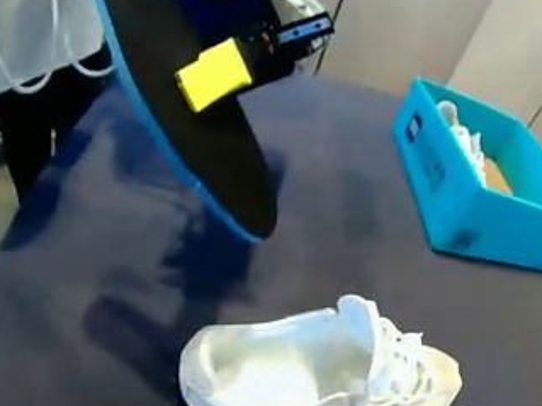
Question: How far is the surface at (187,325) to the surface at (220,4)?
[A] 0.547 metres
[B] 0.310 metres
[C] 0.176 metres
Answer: B

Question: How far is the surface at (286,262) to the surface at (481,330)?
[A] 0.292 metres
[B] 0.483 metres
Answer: A

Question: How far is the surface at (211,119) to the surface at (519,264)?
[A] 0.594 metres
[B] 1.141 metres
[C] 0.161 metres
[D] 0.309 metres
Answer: A

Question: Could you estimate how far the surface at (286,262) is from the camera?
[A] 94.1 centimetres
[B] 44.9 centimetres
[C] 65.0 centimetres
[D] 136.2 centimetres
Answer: B

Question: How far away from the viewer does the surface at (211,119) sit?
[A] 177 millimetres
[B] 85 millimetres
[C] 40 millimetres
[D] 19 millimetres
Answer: A

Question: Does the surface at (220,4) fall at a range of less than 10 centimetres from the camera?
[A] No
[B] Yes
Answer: A

